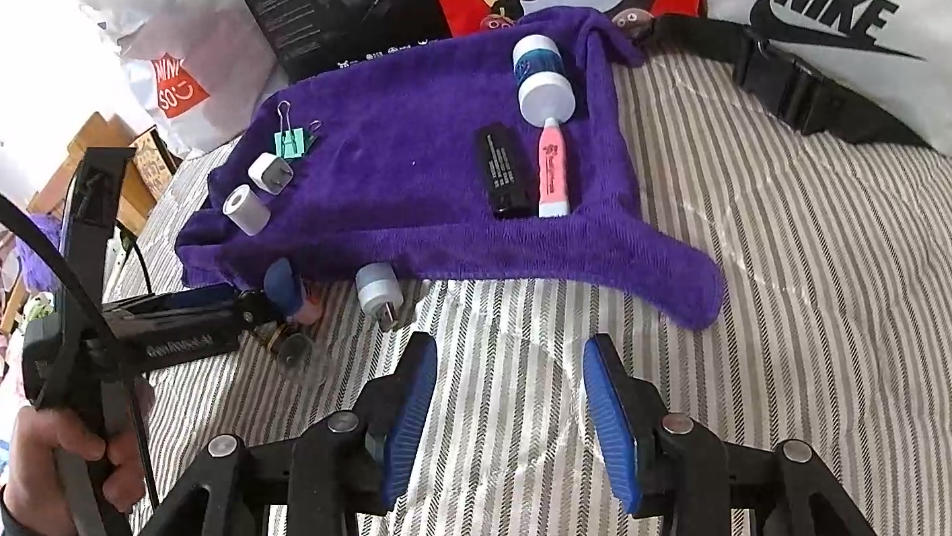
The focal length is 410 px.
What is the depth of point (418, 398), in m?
0.092
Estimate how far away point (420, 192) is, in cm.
26.1
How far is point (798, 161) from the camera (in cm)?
21.0
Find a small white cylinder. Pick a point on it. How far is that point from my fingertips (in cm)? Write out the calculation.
Where the fingertips would meet: at (514, 352), depth ≈ 12.9 cm
Small white cylinder: at (377, 289), depth ≈ 20.1 cm
Ahead = object depth - fingertip depth = 20.1 - 12.9 = 7.2 cm
Right of the fingertips ≈ -6.9 cm
Down from the fingertips ≈ -1.0 cm
Distance = √(ahead² + right² + down²) = √(7.2² + (-6.9)² + (-1.0)²) = 10.0 cm
